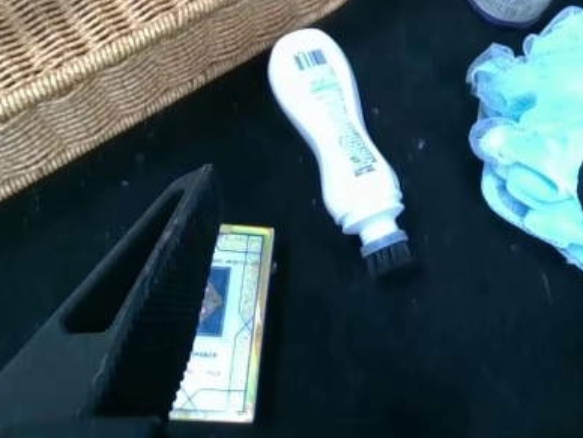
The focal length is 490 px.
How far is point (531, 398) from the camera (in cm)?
26.5
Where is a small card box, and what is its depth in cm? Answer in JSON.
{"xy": [223, 321], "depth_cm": 24.1}
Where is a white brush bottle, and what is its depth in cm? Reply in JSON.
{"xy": [337, 140], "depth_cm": 26.6}
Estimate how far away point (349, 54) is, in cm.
32.6
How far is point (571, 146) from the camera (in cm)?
23.1
